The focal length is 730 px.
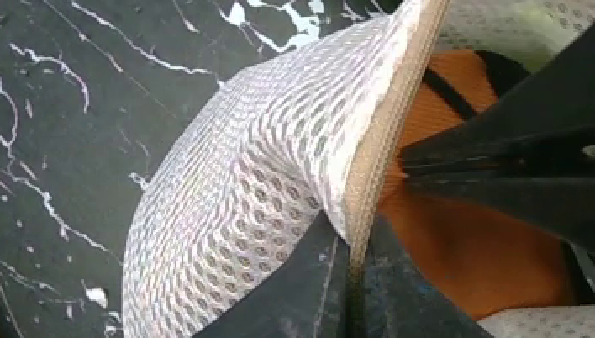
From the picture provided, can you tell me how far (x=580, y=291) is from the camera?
8.91 inches

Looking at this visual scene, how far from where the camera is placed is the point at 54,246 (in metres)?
0.284

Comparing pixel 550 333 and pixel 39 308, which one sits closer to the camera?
pixel 550 333

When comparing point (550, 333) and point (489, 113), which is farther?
point (550, 333)

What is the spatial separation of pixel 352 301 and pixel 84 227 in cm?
19.4

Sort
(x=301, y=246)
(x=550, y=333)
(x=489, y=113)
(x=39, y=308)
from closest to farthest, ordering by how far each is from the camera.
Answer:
(x=301, y=246), (x=489, y=113), (x=550, y=333), (x=39, y=308)

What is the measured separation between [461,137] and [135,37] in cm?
16.7

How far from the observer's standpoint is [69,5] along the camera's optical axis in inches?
11.76

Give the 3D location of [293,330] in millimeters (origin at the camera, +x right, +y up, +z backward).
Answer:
(0, -19, -86)

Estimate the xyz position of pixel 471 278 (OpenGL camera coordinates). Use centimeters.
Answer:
(5.4, -3.3, -22.0)

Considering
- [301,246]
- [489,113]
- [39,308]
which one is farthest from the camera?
[39,308]

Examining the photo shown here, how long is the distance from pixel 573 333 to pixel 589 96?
0.092 m

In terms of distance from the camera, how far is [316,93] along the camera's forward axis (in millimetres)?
146

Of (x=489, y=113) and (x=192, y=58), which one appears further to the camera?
(x=192, y=58)

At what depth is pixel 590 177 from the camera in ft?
0.462

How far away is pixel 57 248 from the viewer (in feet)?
0.932

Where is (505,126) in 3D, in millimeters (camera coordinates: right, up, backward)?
(47, 9, -159)

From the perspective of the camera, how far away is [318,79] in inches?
5.93

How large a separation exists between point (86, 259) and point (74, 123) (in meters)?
0.053

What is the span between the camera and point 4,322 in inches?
10.97

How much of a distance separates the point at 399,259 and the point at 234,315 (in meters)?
0.030

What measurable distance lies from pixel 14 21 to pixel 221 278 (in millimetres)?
186

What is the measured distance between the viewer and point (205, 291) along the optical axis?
0.161m
